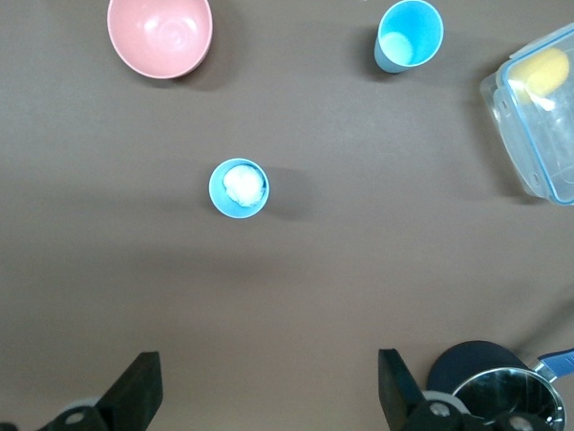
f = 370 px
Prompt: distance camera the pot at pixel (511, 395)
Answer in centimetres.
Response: 52.9 centimetres

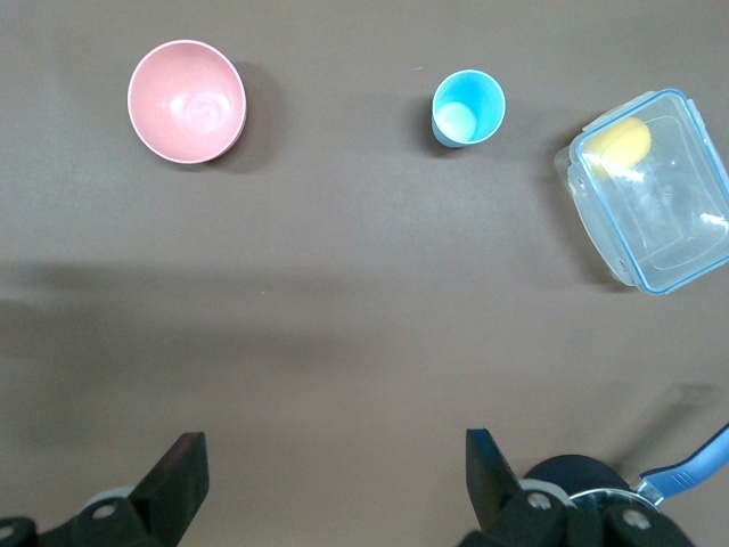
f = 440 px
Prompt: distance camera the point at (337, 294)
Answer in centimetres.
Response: 57.3 centimetres

